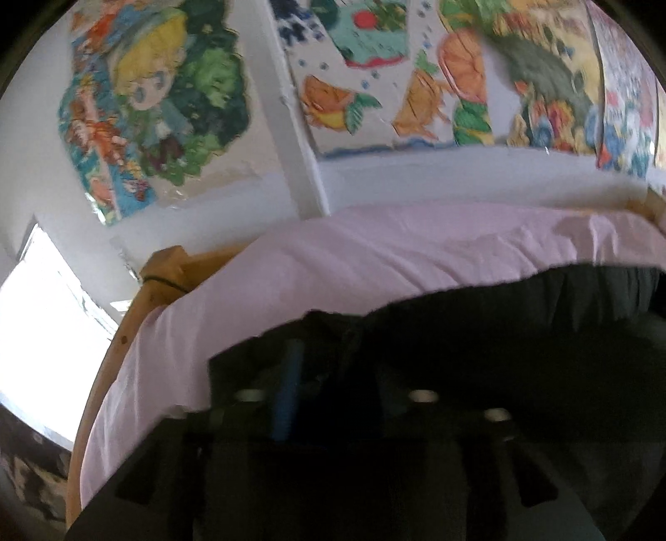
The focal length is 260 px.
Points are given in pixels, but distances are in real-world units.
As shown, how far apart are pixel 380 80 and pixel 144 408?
44.1cm

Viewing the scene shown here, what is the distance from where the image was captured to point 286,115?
0.284m

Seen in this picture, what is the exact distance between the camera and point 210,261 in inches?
15.82

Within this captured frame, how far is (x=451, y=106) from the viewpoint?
253 millimetres

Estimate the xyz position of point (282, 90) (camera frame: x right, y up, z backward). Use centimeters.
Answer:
(-6.6, 24.5, -25.8)

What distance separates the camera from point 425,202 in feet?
1.209

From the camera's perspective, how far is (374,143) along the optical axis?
0.301m

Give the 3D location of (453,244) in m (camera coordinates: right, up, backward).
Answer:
(0.135, 0.041, -0.265)

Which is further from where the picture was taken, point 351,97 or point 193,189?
point 193,189

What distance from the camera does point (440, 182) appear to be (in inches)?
13.50

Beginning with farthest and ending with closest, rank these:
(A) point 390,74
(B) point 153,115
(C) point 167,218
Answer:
(C) point 167,218
(B) point 153,115
(A) point 390,74

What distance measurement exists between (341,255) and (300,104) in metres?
0.207

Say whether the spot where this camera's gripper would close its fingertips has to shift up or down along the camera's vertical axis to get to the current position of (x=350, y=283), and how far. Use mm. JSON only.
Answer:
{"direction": "up", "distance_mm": 32}

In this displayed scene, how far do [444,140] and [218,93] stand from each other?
320mm

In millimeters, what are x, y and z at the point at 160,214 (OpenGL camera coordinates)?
(-337, 128, -402)

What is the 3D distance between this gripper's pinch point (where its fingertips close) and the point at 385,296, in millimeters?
107

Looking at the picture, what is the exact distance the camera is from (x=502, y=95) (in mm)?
227

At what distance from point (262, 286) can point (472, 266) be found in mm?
217

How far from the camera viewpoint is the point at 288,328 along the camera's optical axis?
179mm

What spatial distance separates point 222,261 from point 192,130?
22.3 cm

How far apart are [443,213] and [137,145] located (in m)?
0.505

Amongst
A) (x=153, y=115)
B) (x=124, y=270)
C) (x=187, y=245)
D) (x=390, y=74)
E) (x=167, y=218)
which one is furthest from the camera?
(x=124, y=270)

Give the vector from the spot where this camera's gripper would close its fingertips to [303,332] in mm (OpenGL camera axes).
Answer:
(-21, -2, -45)

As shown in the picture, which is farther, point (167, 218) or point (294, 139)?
point (167, 218)

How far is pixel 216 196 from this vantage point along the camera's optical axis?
1.242ft

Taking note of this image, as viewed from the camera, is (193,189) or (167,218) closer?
(193,189)

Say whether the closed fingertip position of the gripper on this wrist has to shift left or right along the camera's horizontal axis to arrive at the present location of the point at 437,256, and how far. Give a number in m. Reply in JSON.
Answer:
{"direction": "right", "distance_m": 0.108}
